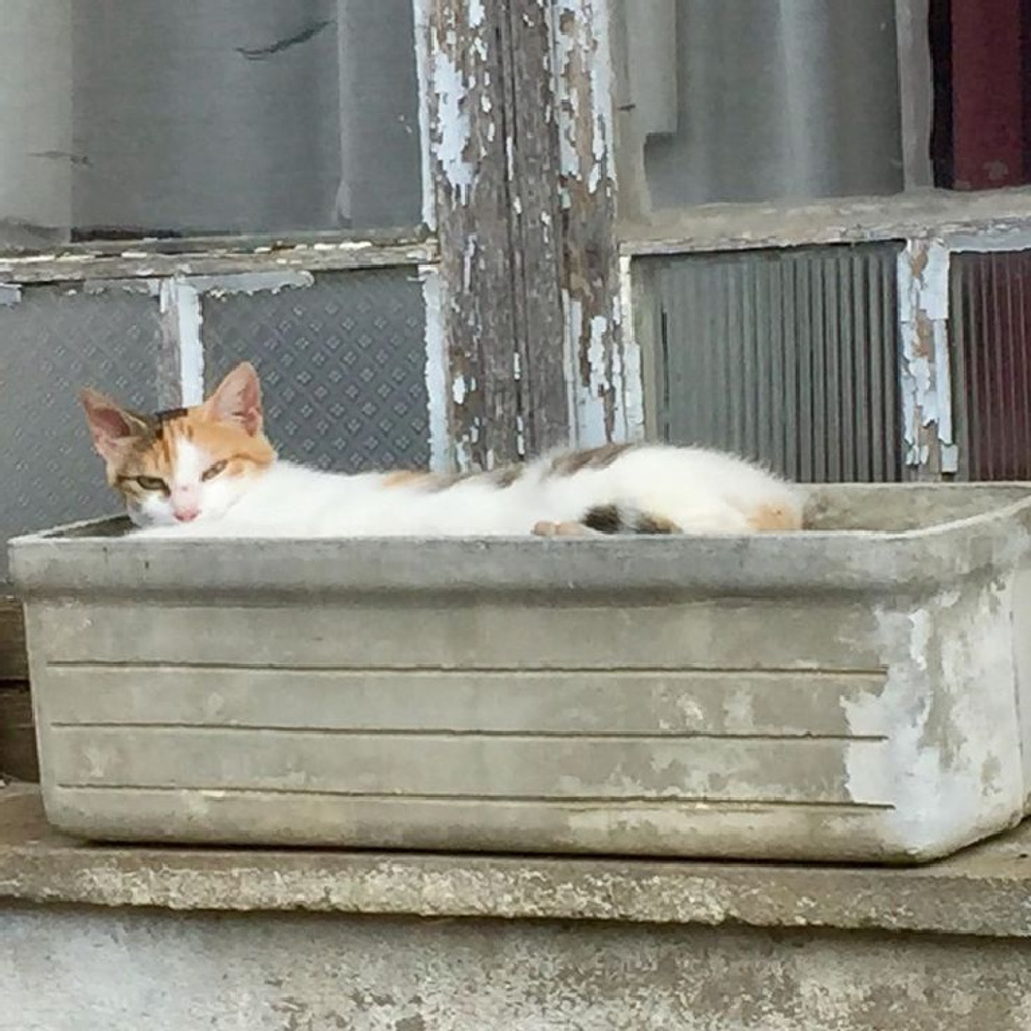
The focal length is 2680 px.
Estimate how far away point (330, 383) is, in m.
1.820
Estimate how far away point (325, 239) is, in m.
1.828
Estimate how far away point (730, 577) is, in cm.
144.9
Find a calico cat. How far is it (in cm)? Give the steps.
Position in the image: (495, 503)
Opposite edges: (108, 465), (801, 508)
Apparent span = √((801 - 108)² + (508 - 465)²) = 694 px
Actual span ≈ 42.0 cm
Depth = focal length × actual span / apparent span = 2680 × 42.0 / 694 = 162.2 cm
